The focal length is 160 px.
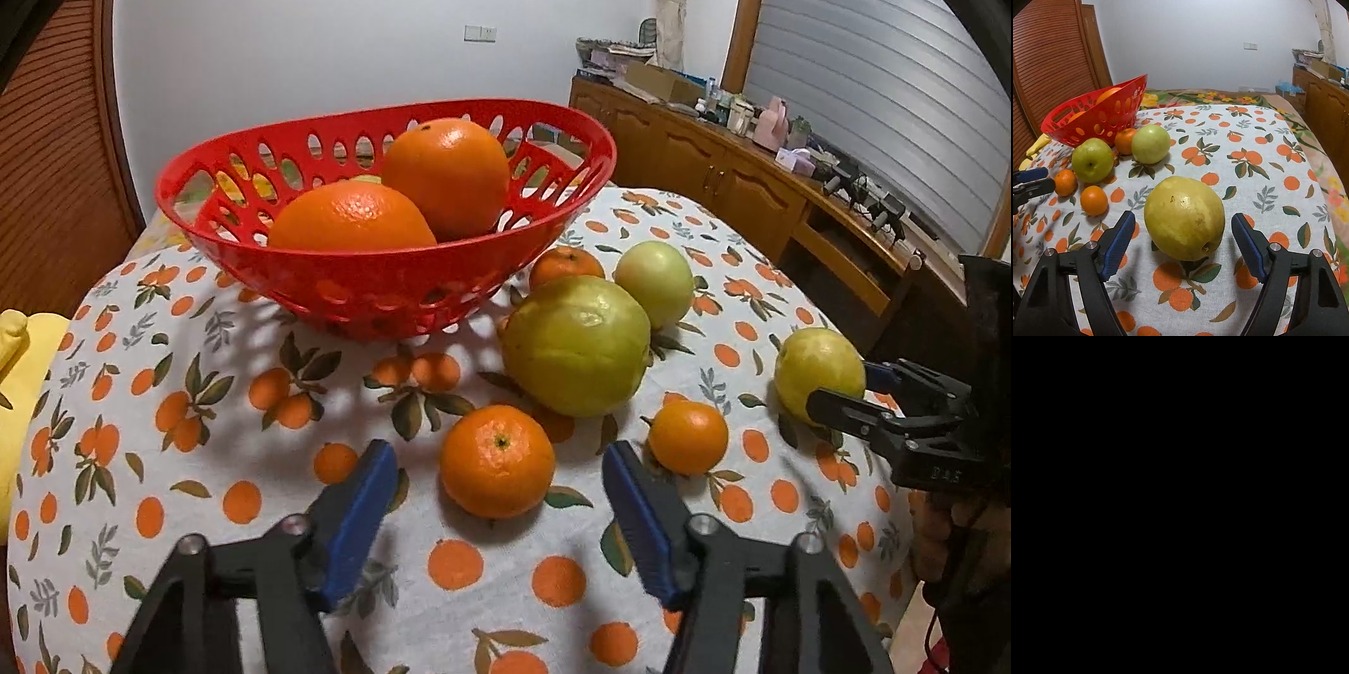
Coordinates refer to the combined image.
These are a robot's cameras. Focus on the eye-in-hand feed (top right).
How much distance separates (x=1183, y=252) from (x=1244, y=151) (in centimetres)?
16.7

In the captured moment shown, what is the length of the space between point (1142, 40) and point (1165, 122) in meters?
2.091

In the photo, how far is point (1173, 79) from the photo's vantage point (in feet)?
6.388

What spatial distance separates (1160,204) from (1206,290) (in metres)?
0.080

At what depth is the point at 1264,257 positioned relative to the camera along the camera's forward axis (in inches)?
2.46

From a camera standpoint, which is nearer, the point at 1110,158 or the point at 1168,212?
the point at 1168,212

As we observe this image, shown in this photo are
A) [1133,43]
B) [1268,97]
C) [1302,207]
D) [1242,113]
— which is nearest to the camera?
[1302,207]

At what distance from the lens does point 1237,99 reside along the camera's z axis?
1075 millimetres

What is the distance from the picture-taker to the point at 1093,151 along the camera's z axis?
17.8 cm

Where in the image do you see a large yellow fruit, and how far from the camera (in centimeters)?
[1185,217], 9.0 centimeters

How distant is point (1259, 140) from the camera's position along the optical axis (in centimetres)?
22.3

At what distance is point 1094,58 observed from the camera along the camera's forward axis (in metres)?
0.975

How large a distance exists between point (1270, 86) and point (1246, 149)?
83.43 inches

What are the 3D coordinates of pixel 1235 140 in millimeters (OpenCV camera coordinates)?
(82, -41, 231)

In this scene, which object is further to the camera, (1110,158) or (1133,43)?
(1133,43)

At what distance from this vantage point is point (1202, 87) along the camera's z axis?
6.395ft

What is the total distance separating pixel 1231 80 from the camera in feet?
5.856

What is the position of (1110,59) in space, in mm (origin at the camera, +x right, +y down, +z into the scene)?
(-1056, -1620, 1793)
